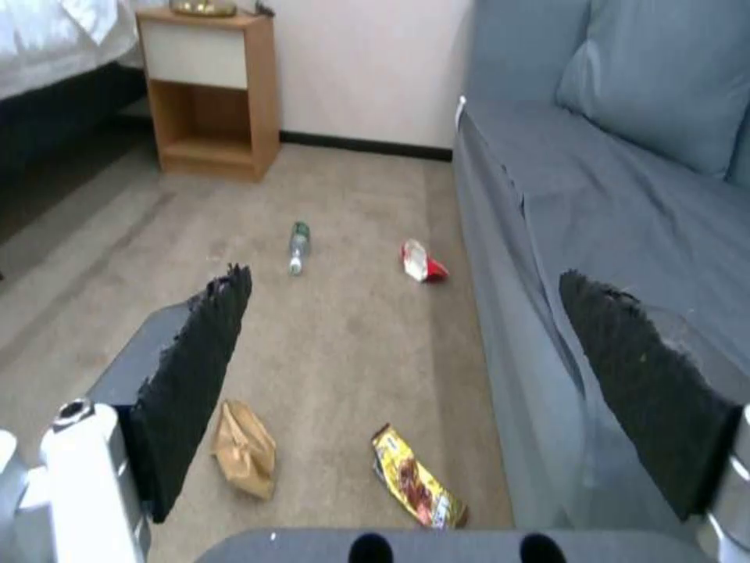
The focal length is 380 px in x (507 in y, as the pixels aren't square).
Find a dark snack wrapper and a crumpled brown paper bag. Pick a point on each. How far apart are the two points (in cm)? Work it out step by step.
Dark snack wrapper: at (419, 478), depth ~ 72.4 cm
Crumpled brown paper bag: at (245, 448), depth ~ 67.0 cm
Difference across the image ~ 31.8 cm
Depth difference = 72.4 - 67.0 = 5.4 cm
Distance = sqrt(difference across the image**2 + depth difference**2) = sqrt(31.8**2 + 5.4**2) = 32.3 cm
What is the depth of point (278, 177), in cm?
162.3
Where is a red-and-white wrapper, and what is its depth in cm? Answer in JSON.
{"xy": [422, 262], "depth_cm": 117.7}
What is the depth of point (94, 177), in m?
1.465
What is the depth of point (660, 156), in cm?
114.2
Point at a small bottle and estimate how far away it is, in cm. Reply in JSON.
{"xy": [298, 244], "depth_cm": 118.7}
